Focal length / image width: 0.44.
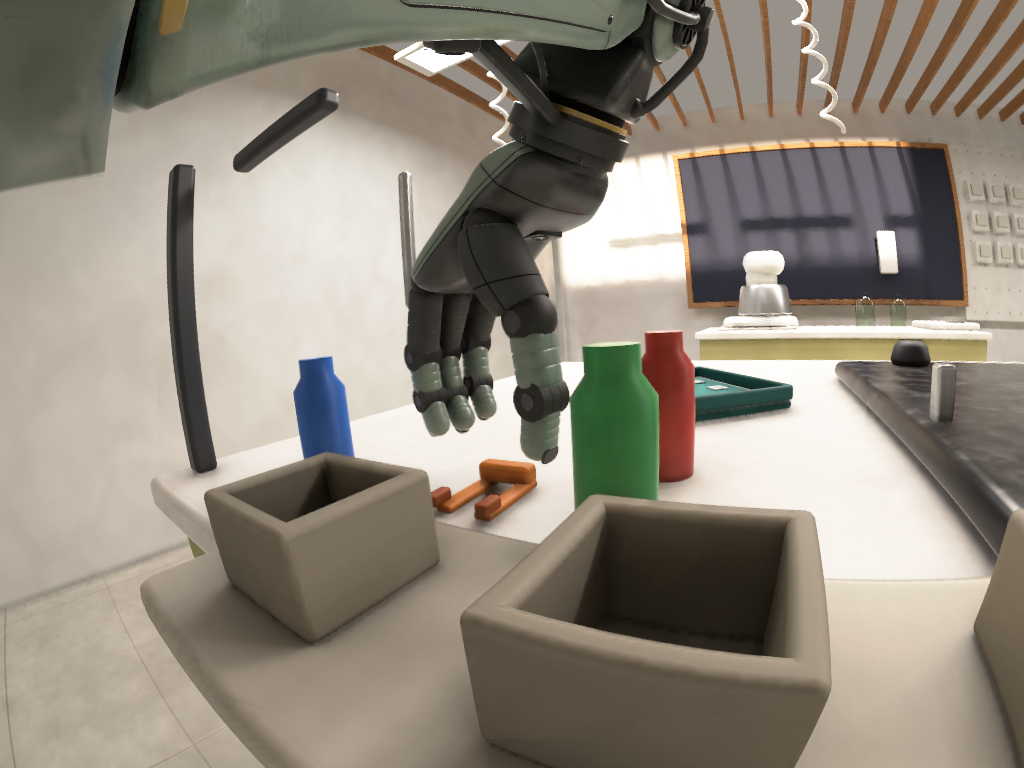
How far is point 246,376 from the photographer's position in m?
2.233

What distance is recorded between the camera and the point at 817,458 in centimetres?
28.1

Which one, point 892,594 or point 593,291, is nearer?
point 892,594

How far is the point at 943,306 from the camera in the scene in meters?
3.145

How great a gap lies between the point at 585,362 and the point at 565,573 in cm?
11.5

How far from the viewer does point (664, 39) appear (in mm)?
160

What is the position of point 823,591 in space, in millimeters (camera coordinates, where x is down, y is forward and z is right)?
(37, 61, 55)

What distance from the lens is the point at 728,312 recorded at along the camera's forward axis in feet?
14.708

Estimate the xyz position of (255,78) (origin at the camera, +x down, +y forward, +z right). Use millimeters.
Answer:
(-1896, 2037, -1592)

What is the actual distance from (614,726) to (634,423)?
0.133 metres

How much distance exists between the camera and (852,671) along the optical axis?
72 millimetres

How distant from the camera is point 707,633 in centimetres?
10.3

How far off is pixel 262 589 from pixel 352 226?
3137 mm

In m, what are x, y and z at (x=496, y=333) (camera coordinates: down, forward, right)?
(-0.494, 4.403, -0.152)

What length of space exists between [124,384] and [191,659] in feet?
7.655

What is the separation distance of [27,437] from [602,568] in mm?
2418

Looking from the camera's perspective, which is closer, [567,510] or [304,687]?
[304,687]

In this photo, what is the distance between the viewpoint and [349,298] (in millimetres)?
2869

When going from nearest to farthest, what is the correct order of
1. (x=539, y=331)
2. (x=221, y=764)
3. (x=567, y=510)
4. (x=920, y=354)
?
(x=539, y=331) < (x=567, y=510) < (x=920, y=354) < (x=221, y=764)

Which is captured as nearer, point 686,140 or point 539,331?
point 539,331

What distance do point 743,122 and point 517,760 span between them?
5.521 m

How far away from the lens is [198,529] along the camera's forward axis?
0.256 meters

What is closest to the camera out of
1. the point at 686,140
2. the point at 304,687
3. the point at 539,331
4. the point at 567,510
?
the point at 304,687
